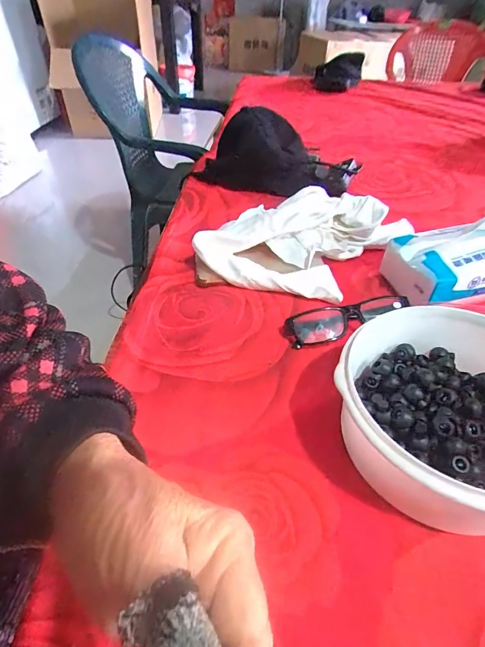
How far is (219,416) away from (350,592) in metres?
0.155

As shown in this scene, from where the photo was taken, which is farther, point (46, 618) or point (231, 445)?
point (231, 445)

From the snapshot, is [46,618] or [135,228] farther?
[135,228]

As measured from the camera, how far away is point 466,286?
0.405 meters

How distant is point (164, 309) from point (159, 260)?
3.56 inches

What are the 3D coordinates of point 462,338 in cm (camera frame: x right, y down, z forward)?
(18.8, 1.3, 31.9)

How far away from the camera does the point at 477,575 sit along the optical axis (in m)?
0.236

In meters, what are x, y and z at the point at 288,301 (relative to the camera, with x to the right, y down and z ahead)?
(0.055, -0.026, 0.439)

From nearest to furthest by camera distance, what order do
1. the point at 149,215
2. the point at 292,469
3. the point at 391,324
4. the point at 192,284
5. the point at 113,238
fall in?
1. the point at 292,469
2. the point at 391,324
3. the point at 192,284
4. the point at 149,215
5. the point at 113,238

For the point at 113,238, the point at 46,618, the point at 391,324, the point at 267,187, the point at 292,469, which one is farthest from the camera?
the point at 113,238

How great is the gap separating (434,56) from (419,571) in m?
2.439

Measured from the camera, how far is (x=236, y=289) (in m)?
0.457

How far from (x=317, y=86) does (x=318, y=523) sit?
4.516 feet

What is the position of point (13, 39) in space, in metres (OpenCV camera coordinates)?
(-1.292, -1.602, 2.110)

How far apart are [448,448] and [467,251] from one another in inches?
9.45

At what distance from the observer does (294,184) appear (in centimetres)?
66.6

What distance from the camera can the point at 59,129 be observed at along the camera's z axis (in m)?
2.382

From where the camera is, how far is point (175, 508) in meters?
0.157

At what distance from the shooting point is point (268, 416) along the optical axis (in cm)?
32.7

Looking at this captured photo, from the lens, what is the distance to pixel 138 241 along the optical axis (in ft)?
3.499

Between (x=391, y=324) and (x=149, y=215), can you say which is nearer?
(x=391, y=324)

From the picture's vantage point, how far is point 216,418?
325 millimetres

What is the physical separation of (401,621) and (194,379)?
0.226 metres
